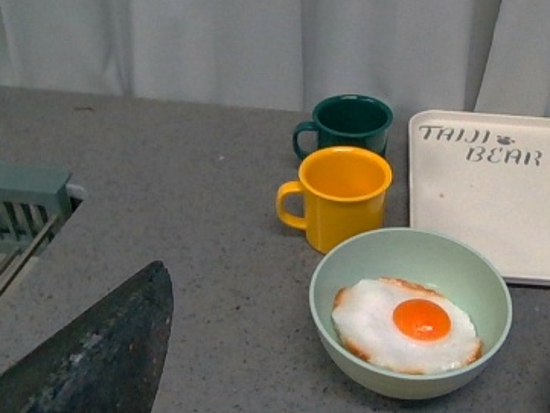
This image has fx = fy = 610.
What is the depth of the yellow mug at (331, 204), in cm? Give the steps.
Physical span ≈ 9.2 cm
Opposite edges: (306, 235), (375, 154)
Span in pixels = sqrt((375 - 306)^2 + (235 - 154)^2) = 106 px
Distance from the camera = focal length * physical span / span in pixels = 610 * 9.2 / 106 = 52.9 cm
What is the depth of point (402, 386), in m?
0.37
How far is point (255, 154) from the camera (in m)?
0.66
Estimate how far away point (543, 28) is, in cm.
65.3
